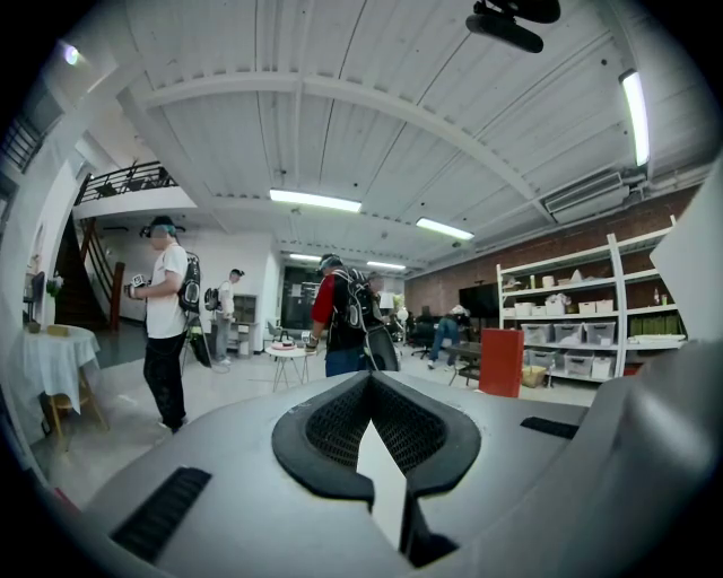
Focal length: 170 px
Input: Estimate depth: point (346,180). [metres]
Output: Looks like 2.19 m.
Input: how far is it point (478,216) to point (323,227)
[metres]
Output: That's roughly 3.22 m.
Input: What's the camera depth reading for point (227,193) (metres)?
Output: Estimated at 2.24 m.
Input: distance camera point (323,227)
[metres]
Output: Maybe 3.67 m.
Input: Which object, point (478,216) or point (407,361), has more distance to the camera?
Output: Looks like point (407,361).
